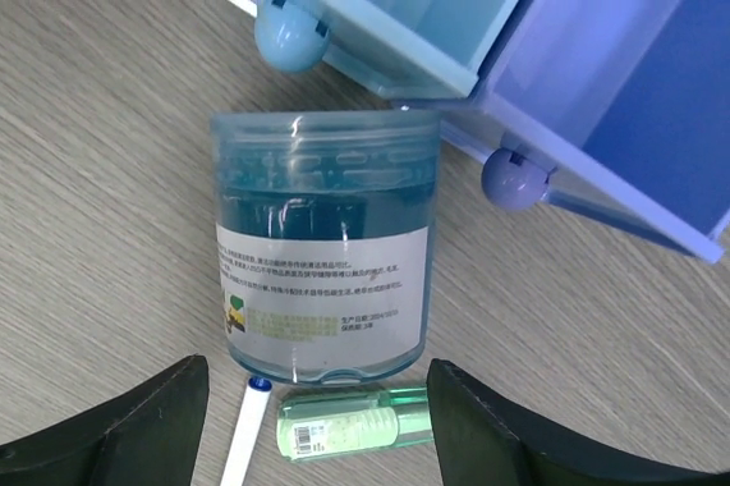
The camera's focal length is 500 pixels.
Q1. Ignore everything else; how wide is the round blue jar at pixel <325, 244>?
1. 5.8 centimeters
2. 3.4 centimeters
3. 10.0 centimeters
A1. 1. 5.8 centimeters

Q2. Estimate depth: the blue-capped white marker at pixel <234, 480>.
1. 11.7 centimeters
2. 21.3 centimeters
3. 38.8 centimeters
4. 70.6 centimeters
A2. 2. 21.3 centimeters

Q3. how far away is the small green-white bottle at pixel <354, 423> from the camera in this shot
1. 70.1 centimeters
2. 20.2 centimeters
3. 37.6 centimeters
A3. 2. 20.2 centimeters

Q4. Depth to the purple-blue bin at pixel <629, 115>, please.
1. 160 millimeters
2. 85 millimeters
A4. 1. 160 millimeters

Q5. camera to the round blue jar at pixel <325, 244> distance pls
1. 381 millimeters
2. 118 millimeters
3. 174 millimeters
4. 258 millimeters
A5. 2. 118 millimeters

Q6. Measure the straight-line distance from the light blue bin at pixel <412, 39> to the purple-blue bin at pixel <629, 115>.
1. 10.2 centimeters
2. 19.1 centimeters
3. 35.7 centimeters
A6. 1. 10.2 centimeters

